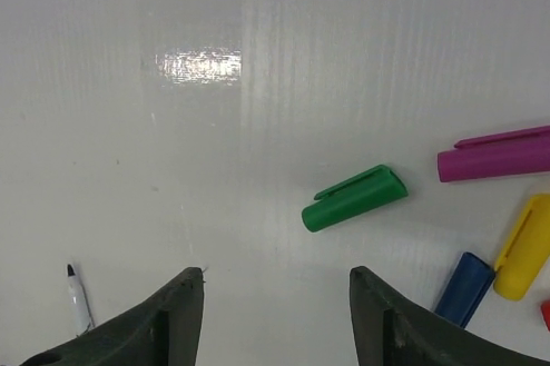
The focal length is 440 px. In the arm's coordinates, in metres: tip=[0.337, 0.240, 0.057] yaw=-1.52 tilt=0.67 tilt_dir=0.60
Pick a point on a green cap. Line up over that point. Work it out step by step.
Green cap: pixel (376, 187)
Spot straight below the gripper: (314, 235)
Offset right in the image: about 0.026 m
Offset up in the image: about 0.025 m
Image right, in the arm's axes = (cos(yaw), sin(yaw)) = (cos(-1.52), sin(-1.52)) = (0.051, -0.999)
Image up, in the arm's axes = (-sin(yaw), cos(yaw)) = (0.999, 0.051)
Move = offset right * image right + offset up * image up = 0.026 * (0.051, -0.999) + 0.025 * (0.999, 0.051) = (0.026, -0.025) m
Target = tip + move = (0.337, 0.240) + (0.026, -0.025) = (0.363, 0.215) m
Length of the move = sqrt(0.026^2 + (-0.025)^2) = 0.036 m
Lined up before moving (within 0.02 m)? 0.036 >= 0.02, so no
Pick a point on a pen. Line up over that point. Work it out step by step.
Pen: pixel (82, 315)
Spot straight below the gripper: (314, 235)
Offset right in the image: about -0.139 m
Offset up in the image: about -0.066 m
Image right, in the arm's axes = (cos(yaw), sin(yaw)) = (cos(-1.52), sin(-1.52)) = (0.051, -0.999)
Image up, in the arm's axes = (-sin(yaw), cos(yaw)) = (0.999, 0.051)
Move = offset right * image right + offset up * image up = -0.139 * (0.051, -0.999) + (-0.066) * (0.999, 0.051) = (-0.073, 0.135) m
Target = tip + move = (0.337, 0.240) + (-0.073, 0.135) = (0.264, 0.375) m
Length of the move = sqrt((-0.073)^2 + 0.135^2) = 0.153 m
Lined up before moving (within 0.02 m)? 0.153 >= 0.02, so no
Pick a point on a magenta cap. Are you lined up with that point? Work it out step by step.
Magenta cap: pixel (534, 150)
Spot straight below the gripper: (314, 235)
Offset right in the image: about 0.075 m
Offset up in the image: about 0.041 m
Image right, in the arm's axes = (cos(yaw), sin(yaw)) = (cos(-1.52), sin(-1.52)) = (0.051, -0.999)
Image up, in the arm's axes = (-sin(yaw), cos(yaw)) = (0.999, 0.051)
Move = offset right * image right + offset up * image up = 0.075 * (0.051, -0.999) + 0.041 * (0.999, 0.051) = (0.045, -0.073) m
Target = tip + move = (0.337, 0.240) + (0.045, -0.073) = (0.382, 0.167) m
Length of the move = sqrt(0.045^2 + (-0.073)^2) = 0.086 m
Lined up (within 0.02 m)? 0.086 >= 0.02, so no
